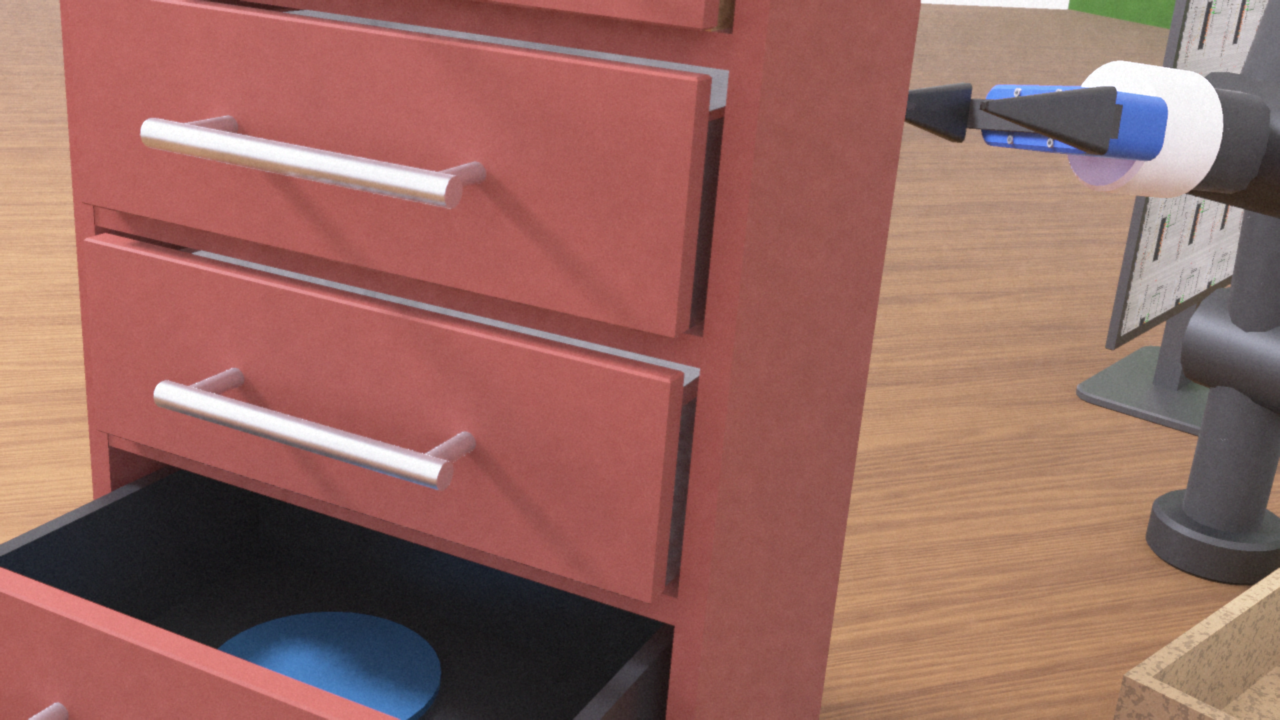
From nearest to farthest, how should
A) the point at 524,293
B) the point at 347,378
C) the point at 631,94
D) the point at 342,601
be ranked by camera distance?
1. the point at 631,94
2. the point at 524,293
3. the point at 347,378
4. the point at 342,601

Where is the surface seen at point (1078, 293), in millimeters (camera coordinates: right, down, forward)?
(554, -84, 1730)

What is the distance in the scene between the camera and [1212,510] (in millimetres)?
1025

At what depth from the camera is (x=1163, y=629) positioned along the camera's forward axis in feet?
3.115

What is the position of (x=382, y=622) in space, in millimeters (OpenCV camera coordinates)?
(-123, 126, 655)

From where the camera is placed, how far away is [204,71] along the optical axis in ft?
1.708

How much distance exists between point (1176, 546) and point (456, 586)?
61.5 centimetres

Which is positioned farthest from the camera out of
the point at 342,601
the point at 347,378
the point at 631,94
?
the point at 342,601

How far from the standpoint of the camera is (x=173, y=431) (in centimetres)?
58.3

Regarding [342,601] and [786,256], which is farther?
[342,601]

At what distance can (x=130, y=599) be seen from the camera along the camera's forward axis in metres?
0.633

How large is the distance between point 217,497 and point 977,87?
9.955 feet

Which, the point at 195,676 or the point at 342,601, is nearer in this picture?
the point at 195,676

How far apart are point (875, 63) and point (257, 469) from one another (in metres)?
0.302

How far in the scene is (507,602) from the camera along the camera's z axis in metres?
0.650

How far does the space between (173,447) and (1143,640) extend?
0.662 meters

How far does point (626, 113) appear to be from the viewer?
44.8cm

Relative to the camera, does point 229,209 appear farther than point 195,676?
Yes

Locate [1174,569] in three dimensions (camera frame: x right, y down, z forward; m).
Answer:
(0.404, 0.158, 1.036)

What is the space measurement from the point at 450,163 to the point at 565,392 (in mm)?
91

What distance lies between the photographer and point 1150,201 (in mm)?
1126

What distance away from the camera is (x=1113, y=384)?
4.553 feet

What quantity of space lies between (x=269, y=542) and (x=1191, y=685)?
0.530 m
